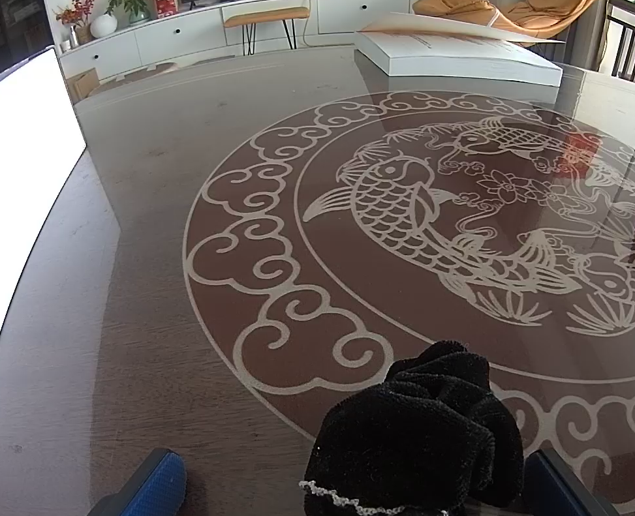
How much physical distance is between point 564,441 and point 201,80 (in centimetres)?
45.0

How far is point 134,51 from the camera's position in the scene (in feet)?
7.69

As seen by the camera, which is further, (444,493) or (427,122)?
(427,122)

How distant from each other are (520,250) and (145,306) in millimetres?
171

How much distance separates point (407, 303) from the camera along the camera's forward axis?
0.501 ft

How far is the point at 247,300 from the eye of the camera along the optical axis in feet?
0.52

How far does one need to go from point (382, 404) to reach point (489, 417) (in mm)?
27

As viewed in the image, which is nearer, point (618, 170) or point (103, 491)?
point (103, 491)

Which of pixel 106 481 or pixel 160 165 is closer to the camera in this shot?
pixel 106 481

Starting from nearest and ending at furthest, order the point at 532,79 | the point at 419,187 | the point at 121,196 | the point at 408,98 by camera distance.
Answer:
the point at 419,187 < the point at 121,196 < the point at 408,98 < the point at 532,79

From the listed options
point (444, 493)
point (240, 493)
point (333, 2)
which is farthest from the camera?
point (333, 2)

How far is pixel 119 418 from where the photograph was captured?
0.12 m

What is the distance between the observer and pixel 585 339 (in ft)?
0.44

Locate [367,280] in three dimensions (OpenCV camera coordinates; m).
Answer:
(0.020, 0.009, 0.163)

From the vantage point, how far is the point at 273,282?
166mm

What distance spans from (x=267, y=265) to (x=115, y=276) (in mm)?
77

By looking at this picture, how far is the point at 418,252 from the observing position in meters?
0.17

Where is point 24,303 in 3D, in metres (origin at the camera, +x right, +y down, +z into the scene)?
(-0.158, 0.015, 0.174)

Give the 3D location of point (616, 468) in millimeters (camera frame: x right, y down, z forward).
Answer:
(101, 66, 94)

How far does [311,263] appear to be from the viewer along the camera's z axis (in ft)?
0.57

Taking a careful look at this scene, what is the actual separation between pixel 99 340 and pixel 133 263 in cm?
4.6

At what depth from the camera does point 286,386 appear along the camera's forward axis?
13.0 centimetres

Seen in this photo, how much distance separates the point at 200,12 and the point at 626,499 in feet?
9.62
